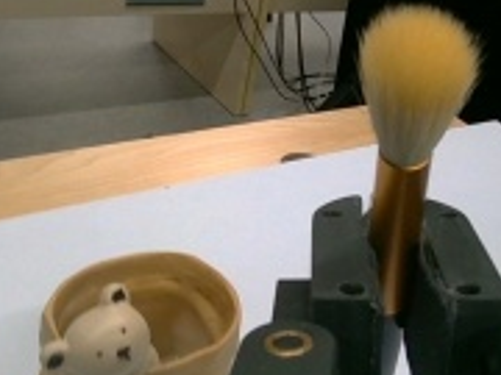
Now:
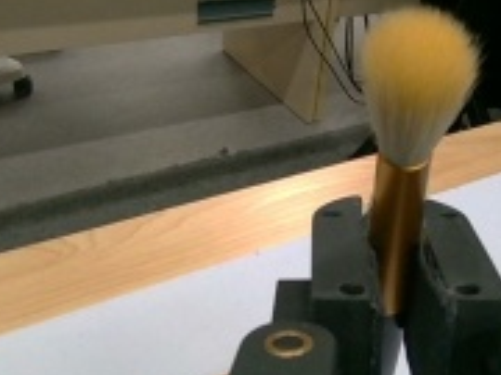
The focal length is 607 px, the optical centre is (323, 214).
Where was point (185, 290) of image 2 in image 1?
[91, 215]
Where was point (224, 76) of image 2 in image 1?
[152, 65]
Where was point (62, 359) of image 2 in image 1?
out of view
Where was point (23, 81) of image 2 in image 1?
out of view
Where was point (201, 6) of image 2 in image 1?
out of view
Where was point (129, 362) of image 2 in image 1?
[28, 275]
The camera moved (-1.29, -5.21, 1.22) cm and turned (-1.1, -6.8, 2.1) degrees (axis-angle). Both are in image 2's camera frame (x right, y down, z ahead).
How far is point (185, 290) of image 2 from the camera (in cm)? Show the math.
Same point in image 1: (91, 215)
Lens distortion: small
With the camera's turn undone = (91, 215) rotated by (1.1, 6.8, -2.1) degrees = (170, 210)
Disparity in y = 210 - 290 = -80 px
Pixels from centre = 210 - 214 = -4 px
Depth = (focal length * move down - pixels from centre * move ahead) / disparity = (607 * (-5.21) - (-4) * 1.22) / (-80) = (-3162.47 - (-4.88)) / (-80) = -3157.59 / (-80) = 39.5 cm
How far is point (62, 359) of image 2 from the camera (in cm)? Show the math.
Same point in image 1: out of view, so can't triangulate
Depth by eye ≈ 34.1 cm
